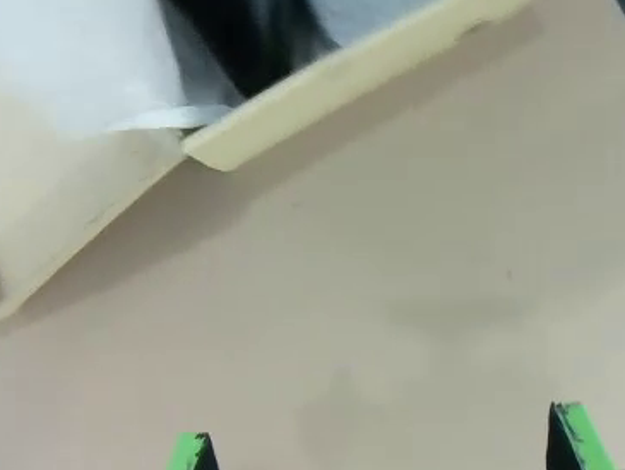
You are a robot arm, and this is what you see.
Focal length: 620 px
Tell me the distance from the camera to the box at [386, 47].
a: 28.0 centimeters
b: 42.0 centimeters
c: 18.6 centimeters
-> a
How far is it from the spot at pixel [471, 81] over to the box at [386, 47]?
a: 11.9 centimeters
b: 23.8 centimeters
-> a
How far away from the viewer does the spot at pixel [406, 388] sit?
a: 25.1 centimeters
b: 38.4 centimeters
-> b
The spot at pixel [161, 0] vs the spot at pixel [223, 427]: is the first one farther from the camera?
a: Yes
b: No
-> b
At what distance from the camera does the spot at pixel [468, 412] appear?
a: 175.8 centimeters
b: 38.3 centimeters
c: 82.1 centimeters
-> b
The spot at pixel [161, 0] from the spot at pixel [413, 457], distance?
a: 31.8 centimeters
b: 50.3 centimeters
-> a
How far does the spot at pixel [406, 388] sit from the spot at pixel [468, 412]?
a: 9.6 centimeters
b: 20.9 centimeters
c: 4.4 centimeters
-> c
